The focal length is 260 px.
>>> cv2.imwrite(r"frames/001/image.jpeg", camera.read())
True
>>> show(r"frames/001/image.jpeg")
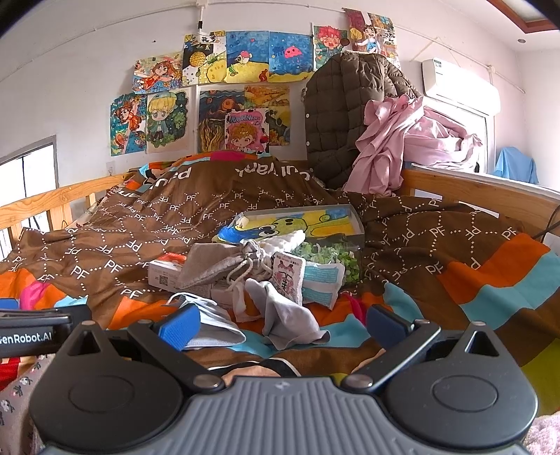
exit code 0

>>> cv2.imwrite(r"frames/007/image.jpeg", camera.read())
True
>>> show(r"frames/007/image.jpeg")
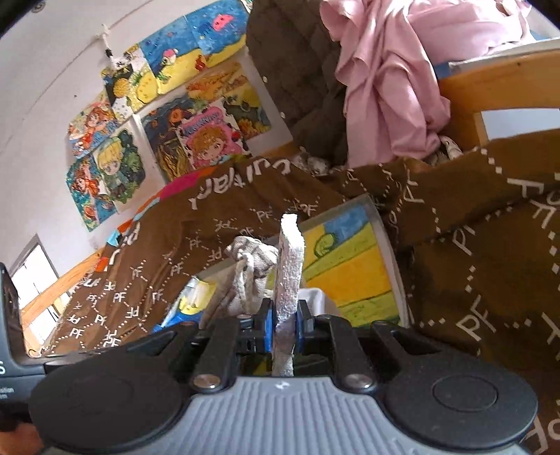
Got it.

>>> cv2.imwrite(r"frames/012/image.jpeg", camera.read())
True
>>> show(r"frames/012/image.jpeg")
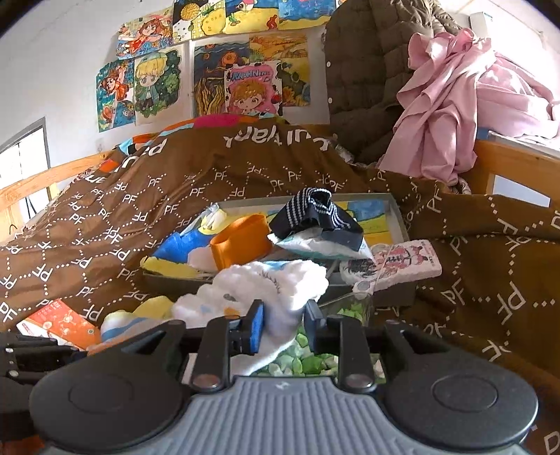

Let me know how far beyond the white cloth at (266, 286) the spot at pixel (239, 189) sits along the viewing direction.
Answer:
44 centimetres.
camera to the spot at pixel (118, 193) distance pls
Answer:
55 centimetres.
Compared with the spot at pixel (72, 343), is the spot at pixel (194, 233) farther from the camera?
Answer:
Yes.
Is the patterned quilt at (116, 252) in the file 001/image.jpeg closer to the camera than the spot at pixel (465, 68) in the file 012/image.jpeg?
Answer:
No.
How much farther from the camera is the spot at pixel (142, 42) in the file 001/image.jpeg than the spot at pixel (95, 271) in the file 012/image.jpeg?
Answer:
71 centimetres.
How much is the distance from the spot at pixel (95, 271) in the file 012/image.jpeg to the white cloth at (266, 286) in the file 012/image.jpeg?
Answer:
38 centimetres.
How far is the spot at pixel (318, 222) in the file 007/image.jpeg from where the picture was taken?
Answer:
40 centimetres.
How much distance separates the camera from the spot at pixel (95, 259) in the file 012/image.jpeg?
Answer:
37 centimetres.
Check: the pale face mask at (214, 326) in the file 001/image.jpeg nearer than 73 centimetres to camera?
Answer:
Yes.
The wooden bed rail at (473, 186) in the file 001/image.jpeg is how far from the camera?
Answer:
47 centimetres.
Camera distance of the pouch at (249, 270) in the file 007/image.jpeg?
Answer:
20 centimetres.
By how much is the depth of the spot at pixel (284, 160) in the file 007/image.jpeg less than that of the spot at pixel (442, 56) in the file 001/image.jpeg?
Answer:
78 centimetres.
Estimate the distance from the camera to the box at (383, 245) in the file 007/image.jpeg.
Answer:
28 centimetres.
